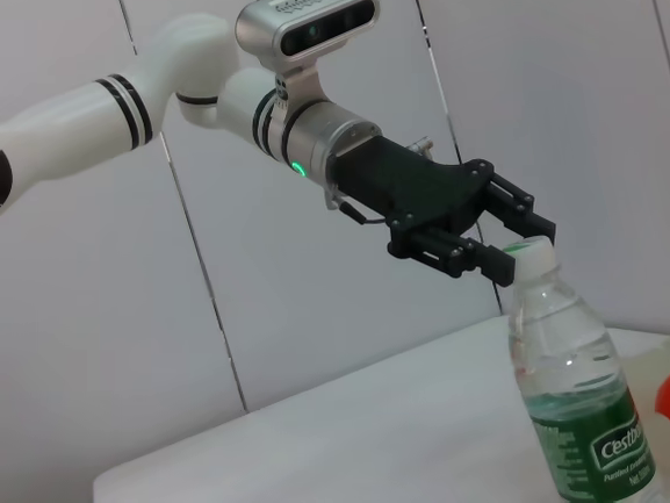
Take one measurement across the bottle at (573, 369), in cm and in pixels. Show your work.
Actual span ≈ 6.1 cm
Opposite edges: (519, 389), (617, 354)
Span in pixels = √((617 - 519)² + (389 - 354)²) = 104 px
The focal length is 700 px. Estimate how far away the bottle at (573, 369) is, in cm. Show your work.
Distance from the camera = focal length × actual span / span in pixels = 700 × 6.1 / 104 = 41.1 cm
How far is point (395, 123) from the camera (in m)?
1.00
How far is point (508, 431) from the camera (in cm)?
62.7
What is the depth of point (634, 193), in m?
0.77
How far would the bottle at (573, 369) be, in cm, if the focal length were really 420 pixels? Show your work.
Distance from the camera = focal length × actual span / span in pixels = 420 × 6.1 / 104 = 24.6 cm
